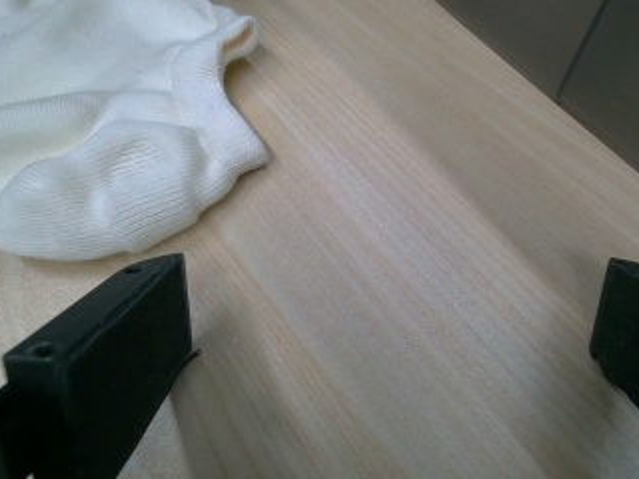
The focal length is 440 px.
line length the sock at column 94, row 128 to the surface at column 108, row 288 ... 63 mm
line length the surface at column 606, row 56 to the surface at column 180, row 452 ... 135 mm
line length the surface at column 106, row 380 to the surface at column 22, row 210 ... 61 mm
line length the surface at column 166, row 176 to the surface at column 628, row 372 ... 104 mm
